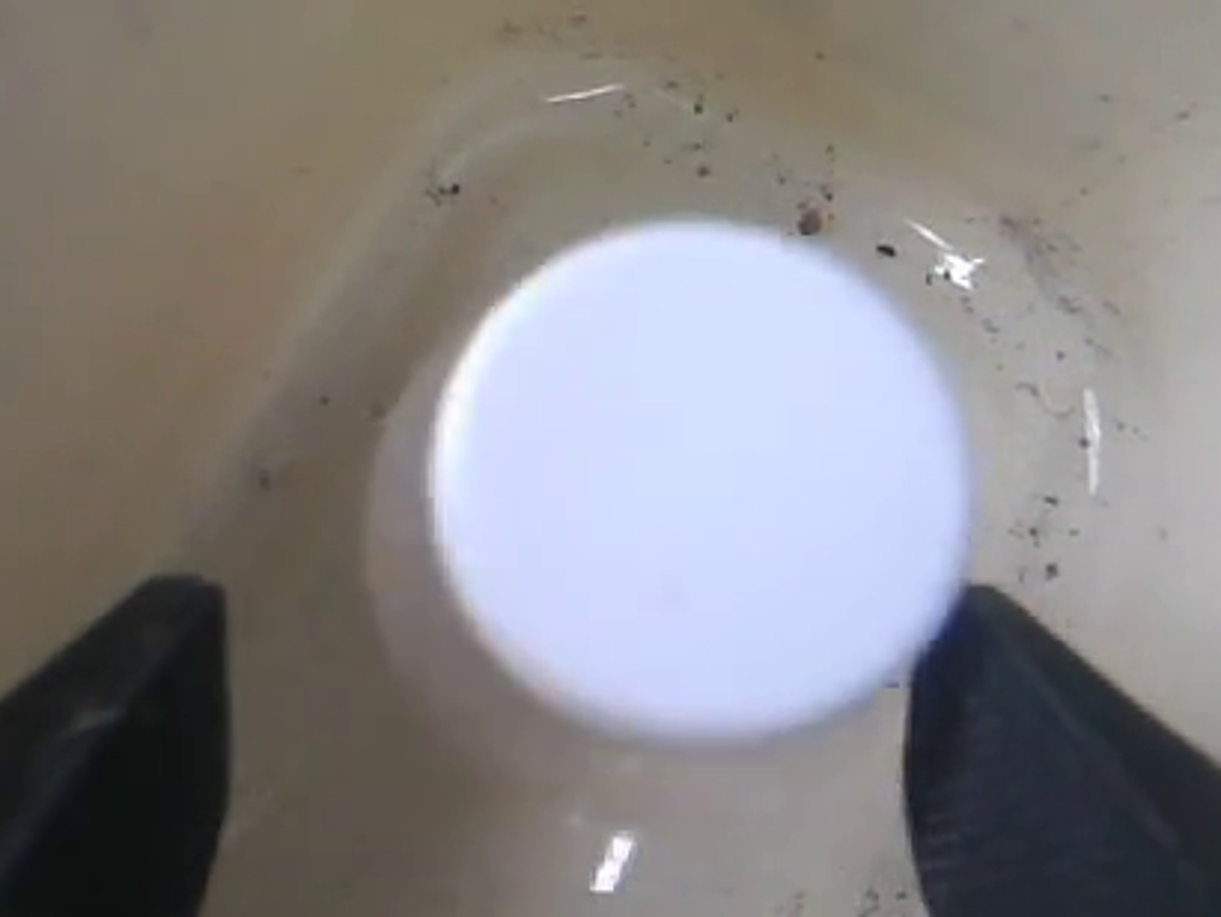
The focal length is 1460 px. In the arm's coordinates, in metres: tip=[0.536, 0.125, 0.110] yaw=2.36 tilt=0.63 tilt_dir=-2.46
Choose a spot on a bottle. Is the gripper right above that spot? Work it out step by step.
Bottle: at (695, 477)
Where the gripper would land: (579, 681)
Offset right in the picture ≈ 0.006 m
Offset up in the picture ≈ 0.013 m
Picture right, in the arm's axes = (cos(yaw), sin(yaw)) = (cos(2.36), sin(2.36)) = (-0.710, 0.704)
Picture up, in the arm's axes = (-sin(yaw), cos(yaw)) = (-0.704, -0.710)
Move = offset right × picture right + offset up × picture up = 0.006 × (-0.710, 0.704) + 0.013 × (-0.704, -0.710) = (-0.013, -0.005) m
New position = tip + move = (0.536, 0.125) + (-0.013, -0.005) = (0.523, 0.120) m
Length of the move = √((-0.013)² + (-0.005)²) = 0.014 m
Lined up (within 0.02 m)? 0.014 < 0.02, so yes
